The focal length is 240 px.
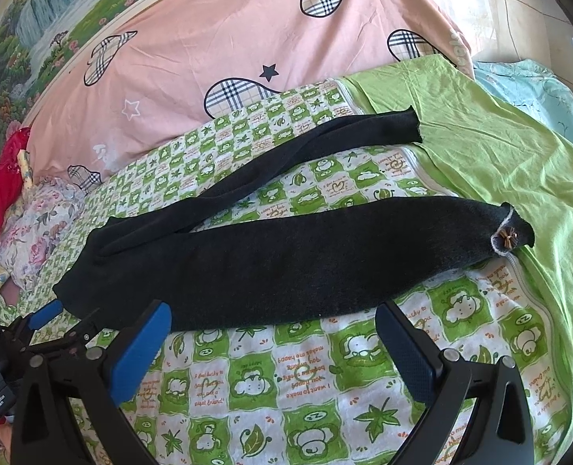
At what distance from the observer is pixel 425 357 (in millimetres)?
65

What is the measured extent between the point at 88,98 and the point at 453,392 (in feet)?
2.369

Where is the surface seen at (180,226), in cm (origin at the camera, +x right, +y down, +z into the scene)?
(-13.4, -0.8, 29.0)

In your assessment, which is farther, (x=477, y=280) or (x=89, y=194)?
(x=89, y=194)

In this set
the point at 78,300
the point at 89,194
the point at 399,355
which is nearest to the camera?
the point at 399,355

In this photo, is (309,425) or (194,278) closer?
(309,425)

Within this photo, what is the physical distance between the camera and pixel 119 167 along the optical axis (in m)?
0.507

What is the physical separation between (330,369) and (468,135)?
322 millimetres

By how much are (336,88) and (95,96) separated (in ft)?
1.797

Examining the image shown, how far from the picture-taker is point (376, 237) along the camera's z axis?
0.575ft

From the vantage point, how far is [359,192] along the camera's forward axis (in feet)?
0.778

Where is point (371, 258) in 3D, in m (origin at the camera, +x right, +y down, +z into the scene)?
(0.061, 0.018, 0.167)

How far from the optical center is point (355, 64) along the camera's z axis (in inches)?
16.87

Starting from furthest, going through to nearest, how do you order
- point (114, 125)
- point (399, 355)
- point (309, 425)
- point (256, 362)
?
point (114, 125)
point (256, 362)
point (309, 425)
point (399, 355)

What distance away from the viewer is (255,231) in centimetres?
23.4

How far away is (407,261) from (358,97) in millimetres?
334

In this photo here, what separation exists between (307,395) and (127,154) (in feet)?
2.040

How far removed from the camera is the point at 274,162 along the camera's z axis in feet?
0.966

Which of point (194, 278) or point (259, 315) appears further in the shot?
point (194, 278)

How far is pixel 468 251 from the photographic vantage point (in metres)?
0.123

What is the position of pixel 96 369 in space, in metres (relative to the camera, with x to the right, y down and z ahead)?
(-0.058, 0.043, 0.049)

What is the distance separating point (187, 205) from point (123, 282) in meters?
0.135

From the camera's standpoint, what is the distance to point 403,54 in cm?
40.5
